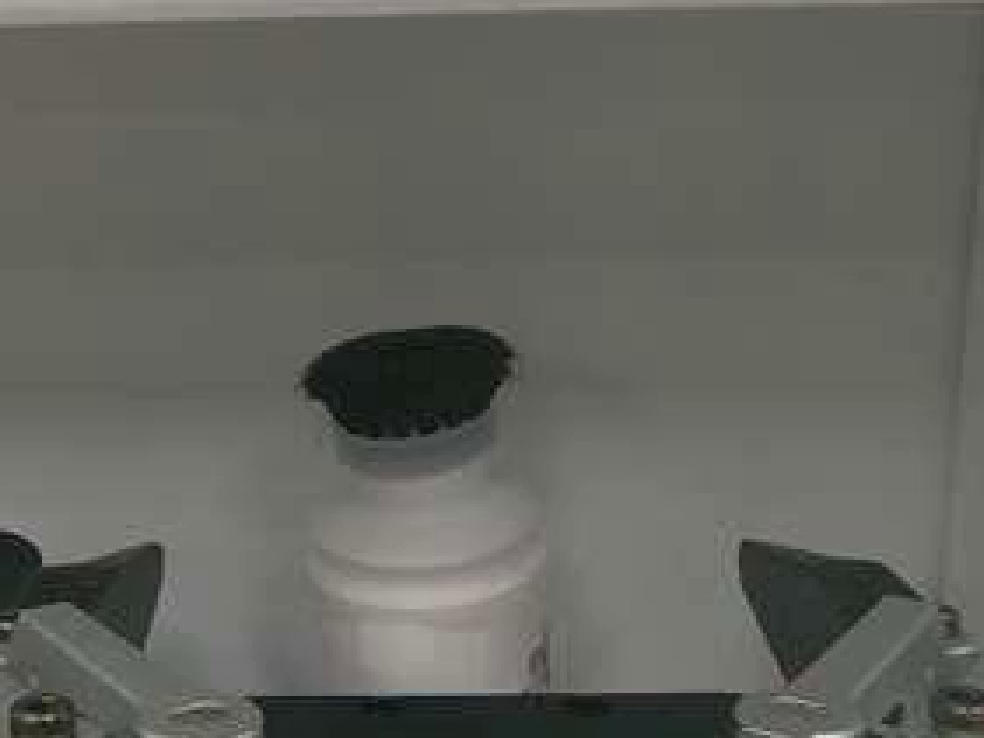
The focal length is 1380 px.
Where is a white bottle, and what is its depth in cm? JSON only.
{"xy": [428, 557], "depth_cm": 20.6}
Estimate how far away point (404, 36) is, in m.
0.239
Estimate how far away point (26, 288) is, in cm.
25.3
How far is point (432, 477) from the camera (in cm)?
21.2
